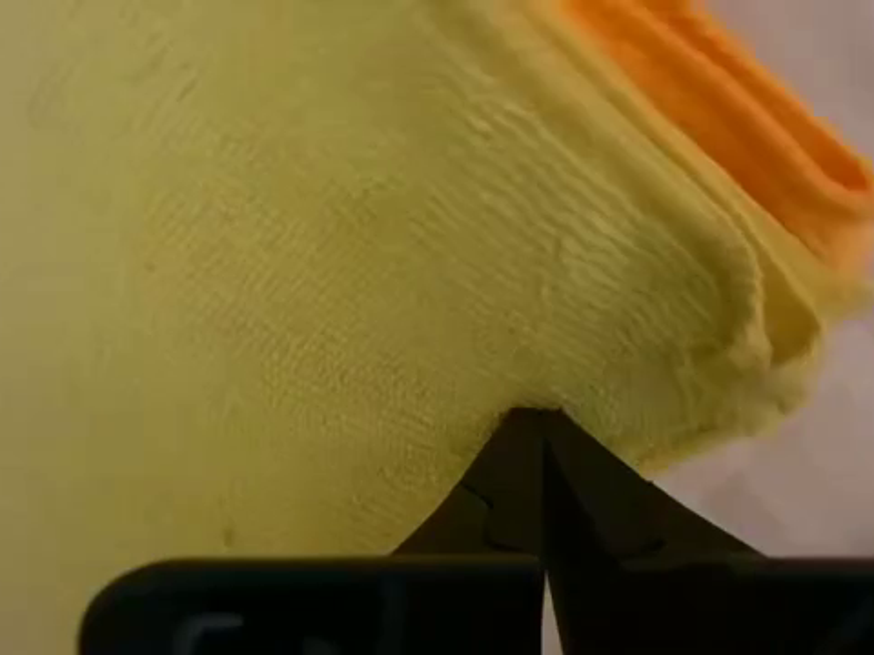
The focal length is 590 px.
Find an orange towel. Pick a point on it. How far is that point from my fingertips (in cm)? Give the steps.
Where the fingertips would meet: pixel (548, 430), depth ≈ 10.9 cm
Orange towel: pixel (818, 188), depth ≈ 10.7 cm
Ahead = object depth − fingertip depth = 10.7 − 10.9 = -0.2 cm
Right of the fingertips ≈ 4.9 cm
Down from the fingertips ≈ -4.5 cm
Straight-line distance = √(ahead² + right² + down²) = √((-0.2)² + 4.9² + (-4.5)²) = 6.7 cm
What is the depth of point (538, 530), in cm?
6.4
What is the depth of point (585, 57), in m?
0.10
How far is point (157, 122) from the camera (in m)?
0.10
